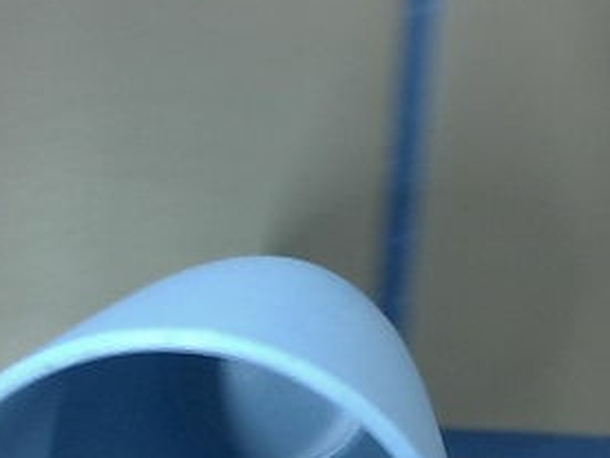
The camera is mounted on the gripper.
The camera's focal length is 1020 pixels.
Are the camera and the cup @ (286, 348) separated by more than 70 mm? yes
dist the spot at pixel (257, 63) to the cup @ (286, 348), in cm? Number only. 17.0
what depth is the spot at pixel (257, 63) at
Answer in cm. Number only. 29.7
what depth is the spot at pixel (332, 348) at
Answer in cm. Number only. 15.4
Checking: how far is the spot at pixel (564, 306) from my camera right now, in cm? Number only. 29.7
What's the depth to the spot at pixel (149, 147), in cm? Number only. 30.0
